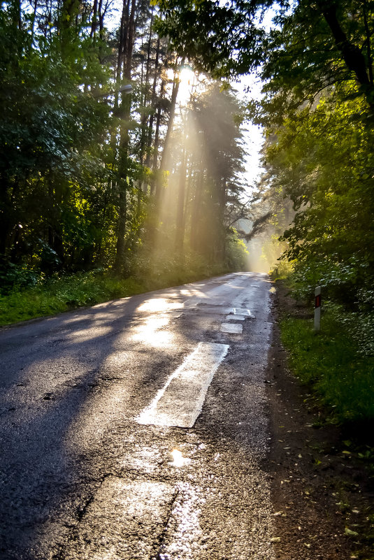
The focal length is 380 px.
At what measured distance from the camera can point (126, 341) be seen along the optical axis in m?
8.23

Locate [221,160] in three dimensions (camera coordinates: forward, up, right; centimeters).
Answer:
(4072, 1275, 365)

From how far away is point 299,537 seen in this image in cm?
276

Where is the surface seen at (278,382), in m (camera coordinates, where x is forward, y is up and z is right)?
(6.32, -1.70, 1.52)

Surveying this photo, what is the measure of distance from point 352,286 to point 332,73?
5.24 metres

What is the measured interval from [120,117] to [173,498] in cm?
1954

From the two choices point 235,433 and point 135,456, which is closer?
point 135,456

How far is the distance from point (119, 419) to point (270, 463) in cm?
172

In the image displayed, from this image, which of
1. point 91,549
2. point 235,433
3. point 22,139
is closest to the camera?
point 91,549

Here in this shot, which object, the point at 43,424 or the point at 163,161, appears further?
the point at 163,161

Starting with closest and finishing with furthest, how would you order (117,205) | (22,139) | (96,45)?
(22,139) < (96,45) < (117,205)

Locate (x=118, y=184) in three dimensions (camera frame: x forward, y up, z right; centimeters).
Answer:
(1844, 459, -331)

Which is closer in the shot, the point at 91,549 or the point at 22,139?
the point at 91,549

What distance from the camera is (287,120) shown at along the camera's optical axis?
8.97 m

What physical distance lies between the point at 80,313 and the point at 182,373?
6.94 m

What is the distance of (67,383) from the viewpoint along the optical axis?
548 centimetres

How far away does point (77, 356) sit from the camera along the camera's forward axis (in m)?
6.89

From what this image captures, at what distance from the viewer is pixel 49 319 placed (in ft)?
35.8

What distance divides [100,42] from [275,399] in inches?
589

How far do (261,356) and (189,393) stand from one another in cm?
290

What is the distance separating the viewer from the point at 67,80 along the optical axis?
42.0ft

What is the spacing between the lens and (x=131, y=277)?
21047 mm

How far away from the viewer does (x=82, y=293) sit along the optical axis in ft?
48.6
